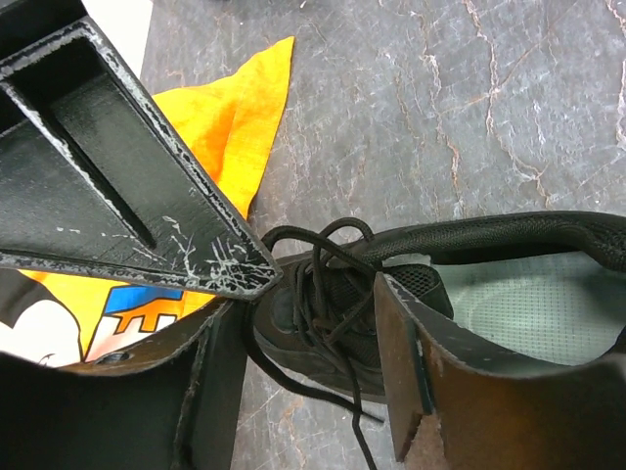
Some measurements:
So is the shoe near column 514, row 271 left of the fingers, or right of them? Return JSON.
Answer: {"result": "right"}
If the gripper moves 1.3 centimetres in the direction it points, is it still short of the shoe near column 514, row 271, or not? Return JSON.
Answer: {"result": true}
